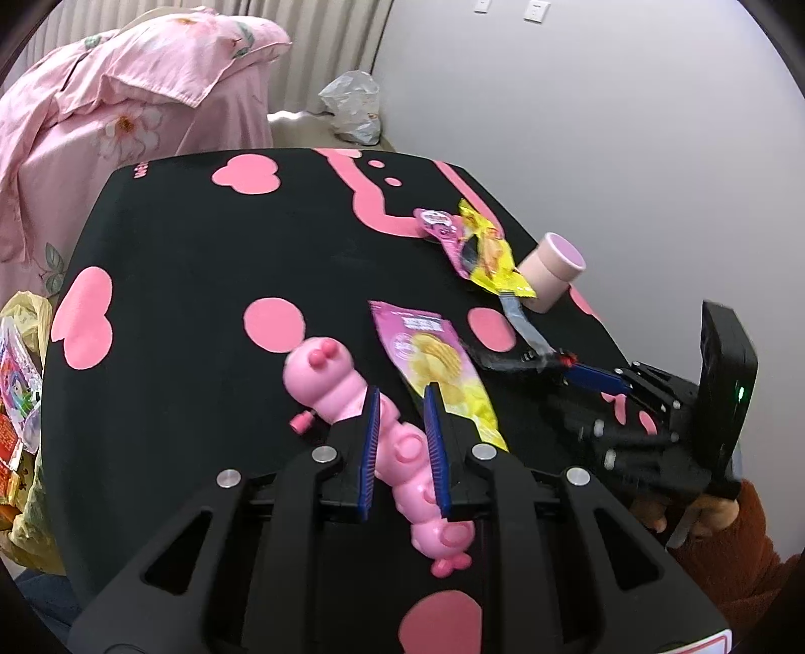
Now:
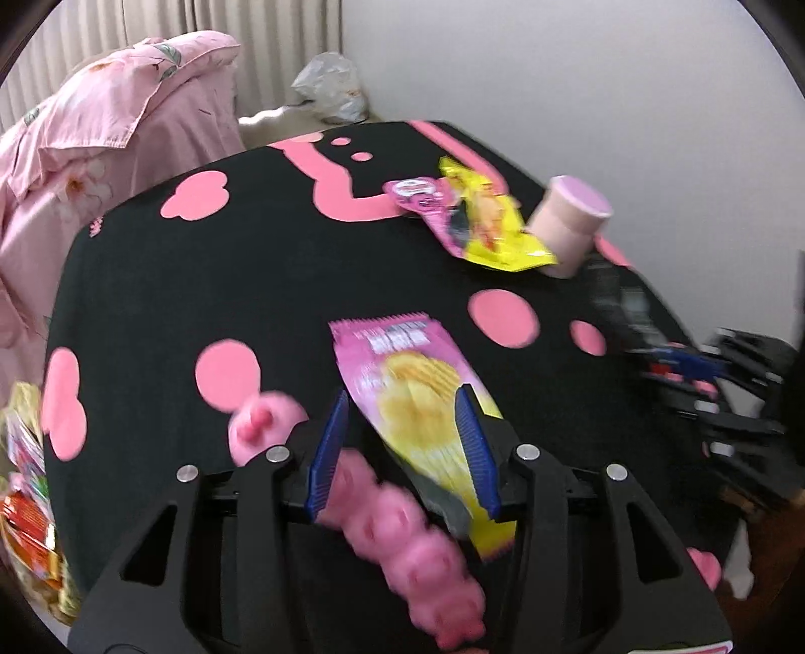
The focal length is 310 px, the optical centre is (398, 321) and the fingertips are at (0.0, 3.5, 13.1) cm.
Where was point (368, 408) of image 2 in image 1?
[401, 362]
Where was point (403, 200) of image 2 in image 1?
[428, 226]
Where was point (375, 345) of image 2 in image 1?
[406, 322]
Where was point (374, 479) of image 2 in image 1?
[398, 419]
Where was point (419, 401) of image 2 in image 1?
[434, 369]
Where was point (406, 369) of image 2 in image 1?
[427, 345]
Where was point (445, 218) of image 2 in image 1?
[457, 247]
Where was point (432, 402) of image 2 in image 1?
[442, 373]
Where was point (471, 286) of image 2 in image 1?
[472, 302]
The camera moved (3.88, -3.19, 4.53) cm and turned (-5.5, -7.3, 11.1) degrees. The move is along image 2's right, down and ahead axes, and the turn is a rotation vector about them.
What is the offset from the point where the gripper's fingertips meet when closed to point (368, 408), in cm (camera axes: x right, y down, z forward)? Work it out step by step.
In image 1: (401, 362)
Lens distortion: small
Corrected for the turn = (401, 362) rotated by (5.5, 7.3, -11.1) degrees = (445, 327)
Disparity in y = 327 − 408 = -81 px
Pixels from centre = 327 − 321 = 6 px
Depth = (focal length × move down − pixels from centre × move ahead) / disparity = (310 × (-3.19) − 6 × 4.53) / (-81) = (-988.9 − 27.18) / (-81) = -1016.08 / (-81) = 12.5 cm
Right of the camera = (x − centre x) × depth / focal length = (368 − 398) × 12.5 / 310 = -1.2 cm
Down from the camera = (y − centre y) × depth / focal length = (408 − 321) × 12.5 / 310 = 3.5 cm
From the fingertips = (right, down, depth) − fingertips = (-1.2, 3.5, 12.5) − (0.0, 3.5, 13.1) = (-1.2, 0.0, -0.6) cm
If I closed now, would that point be between the fingertips? yes
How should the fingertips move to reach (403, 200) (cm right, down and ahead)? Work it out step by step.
In image 1: (428, 226)
Lens distortion: small
Corrected for the turn = (428, 226) rotated by (5.5, 7.3, -11.1) degrees = (447, 182)
Disparity in x = 447 − 403 = 44 px
Pixels from centre = 447 − 398 = 49 px
Depth = (focal length × move right − pixels from centre × move ahead) / disparity = (310 × 3.88 − 49 × 4.53) / 44 = (1202.8 − 221.97) / 44 = 980.83 / 44 = 22.3 cm
Right of the camera ≈ 0.4 cm
Down from the camera ≈ -9.1 cm
From the fingertips = (right, down, depth) − fingertips = (0.4, -9.1, 22.3) − (0.0, 3.5, 13.1) = (0.4, -12.6, 9.2) cm
If I closed now, would that point be between the fingertips? no
